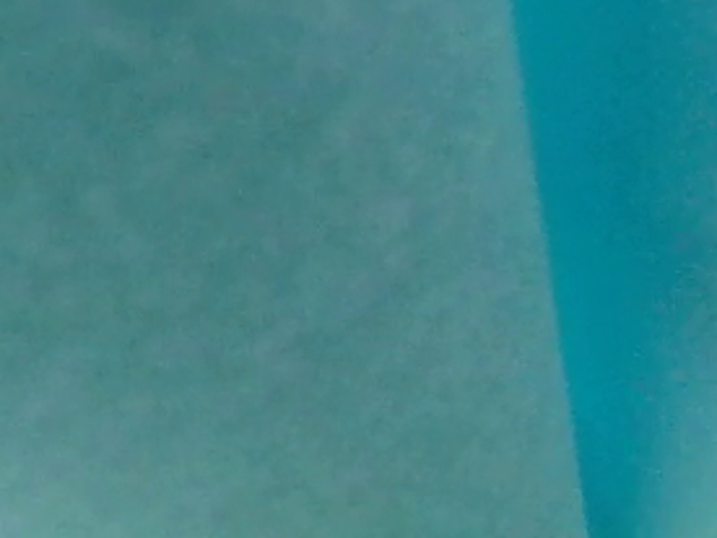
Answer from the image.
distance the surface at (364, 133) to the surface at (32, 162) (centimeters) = 1.7
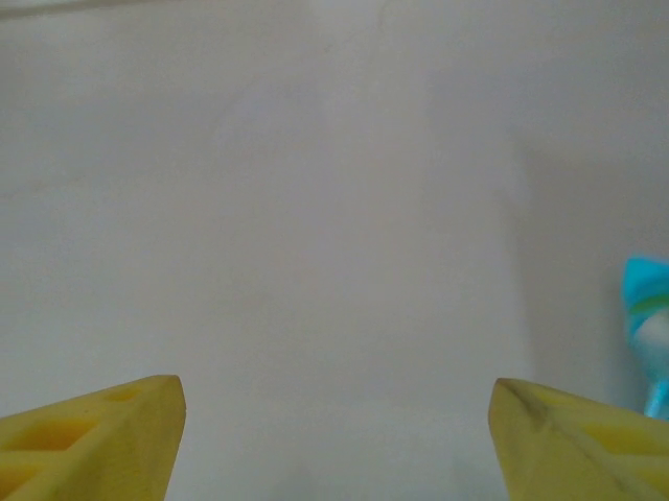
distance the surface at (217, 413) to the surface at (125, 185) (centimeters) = 15.0
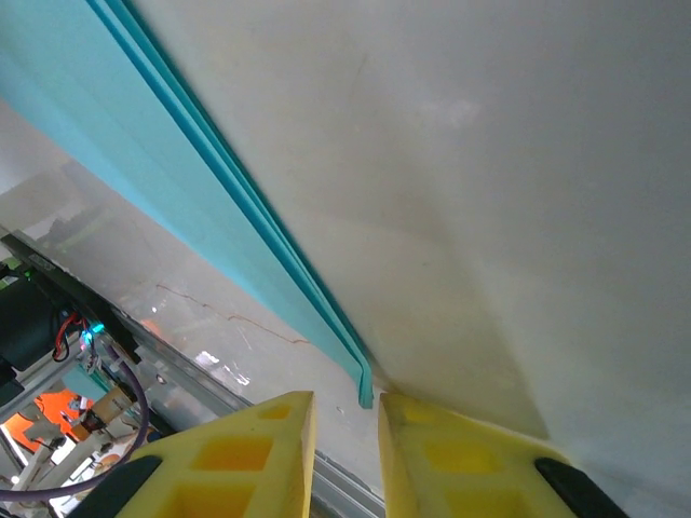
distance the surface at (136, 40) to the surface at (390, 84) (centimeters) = 4.4
